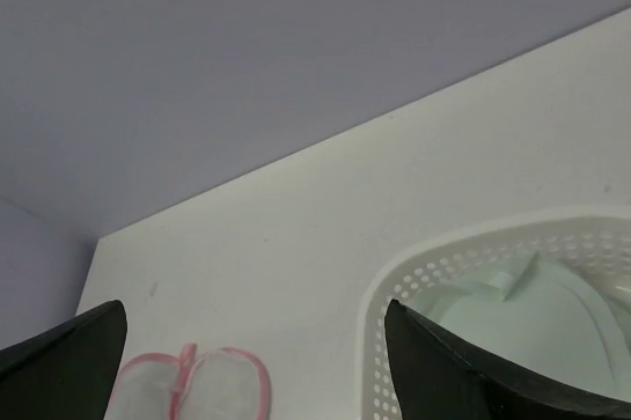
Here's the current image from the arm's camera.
In gripper-forward terms, how far away is the pale mint garment @ x=523, y=308 from the tips, in centimetres? Format: JSON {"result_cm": 11.8}
In which direction and by how much should the end effector translate sideways to align with the pale mint garment @ x=523, y=308, in centimetres? Format: JSON Count left as positive. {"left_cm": -20.5}
